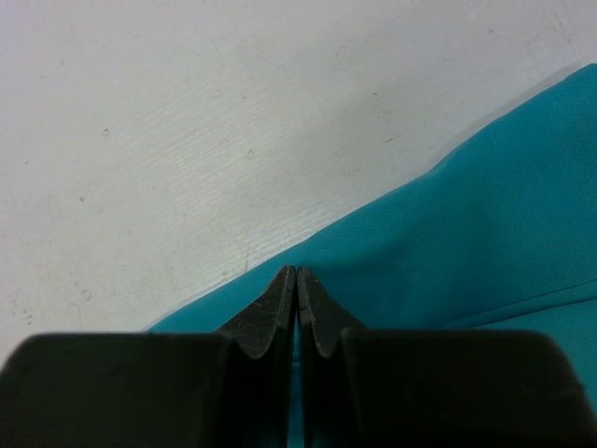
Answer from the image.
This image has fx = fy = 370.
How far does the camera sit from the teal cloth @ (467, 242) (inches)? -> Close to 6.0 inches.
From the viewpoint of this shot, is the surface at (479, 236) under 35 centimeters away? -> Yes.
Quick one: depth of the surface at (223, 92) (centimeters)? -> 19.1 centimeters or so.
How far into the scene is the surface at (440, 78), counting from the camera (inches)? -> The depth is 6.8 inches.
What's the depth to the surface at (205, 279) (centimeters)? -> Approximately 18.4 centimeters.
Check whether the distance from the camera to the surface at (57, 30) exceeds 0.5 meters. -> No.
